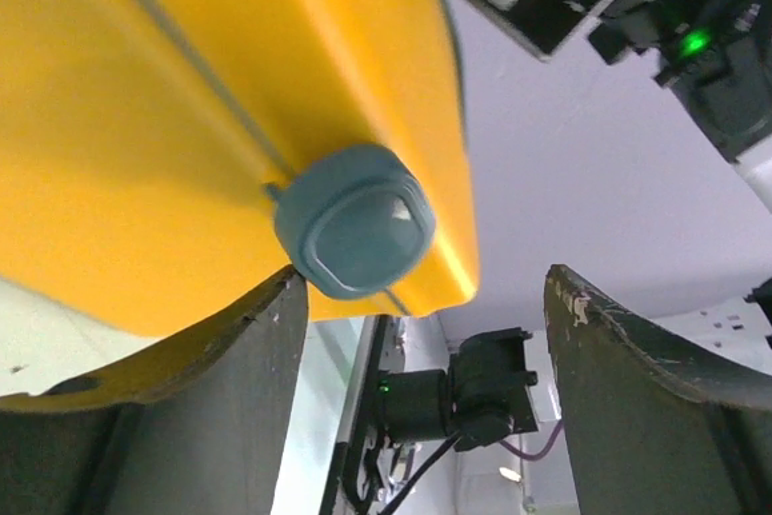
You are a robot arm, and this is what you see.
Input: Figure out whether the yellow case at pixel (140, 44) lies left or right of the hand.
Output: left
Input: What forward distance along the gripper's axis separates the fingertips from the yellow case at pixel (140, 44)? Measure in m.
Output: 0.009 m
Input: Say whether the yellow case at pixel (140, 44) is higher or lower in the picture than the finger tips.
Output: higher
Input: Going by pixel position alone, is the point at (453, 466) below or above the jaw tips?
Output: below
